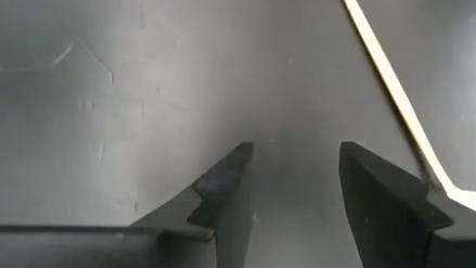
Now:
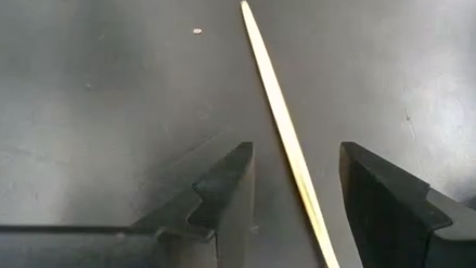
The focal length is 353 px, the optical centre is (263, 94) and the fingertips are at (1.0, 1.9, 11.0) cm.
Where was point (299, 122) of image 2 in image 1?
[396, 63]
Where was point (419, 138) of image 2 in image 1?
out of view
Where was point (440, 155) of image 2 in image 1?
out of view
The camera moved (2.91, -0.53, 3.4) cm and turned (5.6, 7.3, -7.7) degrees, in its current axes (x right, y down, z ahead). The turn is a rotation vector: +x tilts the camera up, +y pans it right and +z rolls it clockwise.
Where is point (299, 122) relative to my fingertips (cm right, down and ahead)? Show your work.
In image 1: (396, 63)
Lens distortion: small
With the camera's turn undone = (396, 63) rotated by (-5.6, -7.3, 7.7) degrees = (347, 112)
Parallax in x = 347 - 299 = 48 px
Pixels from centre = 347 - 263 = 84 px
Depth = (focal length · move right - pixels from centre · move ahead) / parallax = (353 · 2.91 - 84 · 3.4) / 48 = (1027.23 - 285.6) / 48 = 741.63 / 48 = 15.5 cm
Right of the camera = (x - centre x) · depth / focal length = (299 - 263) · 15.5 / 353 = 1.6 cm
Down from the camera = (y - centre y) · depth / focal length = (122 - 94) · 15.5 / 353 = 1.2 cm
From the fingertips = (right, down, depth) - fingertips = (1.6, 1.2, 15.5) - (1.0, 1.9, 11.0) = (0.6, -0.7, 4.5) cm
Between the fingers? no
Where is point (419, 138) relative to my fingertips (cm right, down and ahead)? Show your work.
In image 1: out of view, so can't triangulate
Estimated depth ≈ 17.6 cm
Right of the camera = (x - centre x) · depth / focal length = (419 - 263) · 17.6 / 353 = 7.8 cm
Down from the camera = (y - centre y) · depth / focal length = (138 - 94) · 17.6 / 353 = 2.2 cm
From the fingertips = (right, down, depth) - fingertips = (7.8, 2.2, 17.6) - (1.0, 1.9, 11.0) = (6.8, 0.3, 6.6) cm
Between the fingers? no
